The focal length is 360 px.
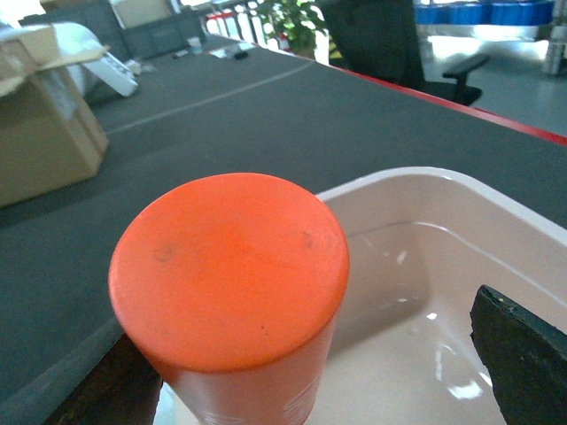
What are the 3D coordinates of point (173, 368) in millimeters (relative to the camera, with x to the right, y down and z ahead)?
(-21, 26, 62)

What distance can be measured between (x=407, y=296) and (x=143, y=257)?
31.1 centimetres

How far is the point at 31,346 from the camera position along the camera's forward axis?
0.446 m

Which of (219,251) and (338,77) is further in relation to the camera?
(338,77)

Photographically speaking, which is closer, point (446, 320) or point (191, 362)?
point (191, 362)

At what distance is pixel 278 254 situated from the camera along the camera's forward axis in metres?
0.065

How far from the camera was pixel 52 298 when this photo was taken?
0.515 m

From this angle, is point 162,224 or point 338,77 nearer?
point 162,224

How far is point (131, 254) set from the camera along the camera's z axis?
66 millimetres

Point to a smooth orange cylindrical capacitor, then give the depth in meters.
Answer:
(231, 284), 0.063 meters

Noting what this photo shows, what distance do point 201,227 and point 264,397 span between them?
0.035 meters

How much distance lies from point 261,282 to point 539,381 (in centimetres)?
6.2

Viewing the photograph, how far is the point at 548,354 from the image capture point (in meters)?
0.071

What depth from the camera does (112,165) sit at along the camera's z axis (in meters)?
0.893

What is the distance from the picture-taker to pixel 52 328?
464mm

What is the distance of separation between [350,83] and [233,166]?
1.566ft

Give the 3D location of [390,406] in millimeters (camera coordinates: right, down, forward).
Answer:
(78, 148, 282)

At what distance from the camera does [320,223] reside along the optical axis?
68mm
